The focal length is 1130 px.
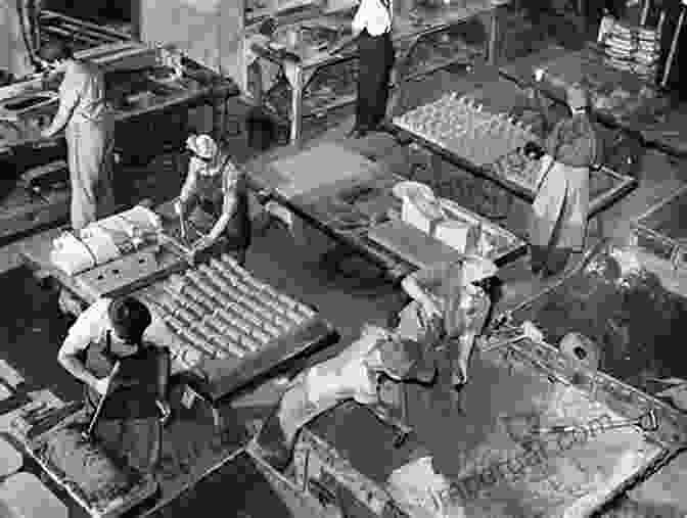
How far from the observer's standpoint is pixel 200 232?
7.80 metres

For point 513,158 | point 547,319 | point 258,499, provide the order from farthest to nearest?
point 513,158, point 547,319, point 258,499

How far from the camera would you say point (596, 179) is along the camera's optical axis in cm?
934

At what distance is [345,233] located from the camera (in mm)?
8219

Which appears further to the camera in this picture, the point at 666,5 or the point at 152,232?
the point at 666,5

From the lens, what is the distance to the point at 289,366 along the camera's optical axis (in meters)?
6.73

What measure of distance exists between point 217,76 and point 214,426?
3833 mm

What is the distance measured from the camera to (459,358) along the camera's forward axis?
694 cm

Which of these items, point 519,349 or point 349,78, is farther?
point 349,78

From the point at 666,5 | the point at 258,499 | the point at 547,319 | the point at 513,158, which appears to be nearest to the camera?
the point at 258,499

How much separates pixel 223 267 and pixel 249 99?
3.35 m

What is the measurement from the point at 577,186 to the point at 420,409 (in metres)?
2.55

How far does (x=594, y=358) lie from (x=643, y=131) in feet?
11.5

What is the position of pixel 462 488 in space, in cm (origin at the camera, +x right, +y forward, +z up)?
(66, 625, -127)

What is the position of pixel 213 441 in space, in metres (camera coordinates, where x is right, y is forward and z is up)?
(-0.78, 6.77, -1.10)

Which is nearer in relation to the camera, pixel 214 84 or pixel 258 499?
pixel 258 499

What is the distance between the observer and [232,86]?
959cm

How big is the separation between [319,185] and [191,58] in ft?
7.54

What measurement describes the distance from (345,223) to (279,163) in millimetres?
1006

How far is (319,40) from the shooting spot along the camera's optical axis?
407 inches

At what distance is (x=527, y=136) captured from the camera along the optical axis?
9.66 m

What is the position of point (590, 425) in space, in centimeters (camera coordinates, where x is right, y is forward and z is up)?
(144, 658, -97)

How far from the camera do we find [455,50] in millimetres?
11375
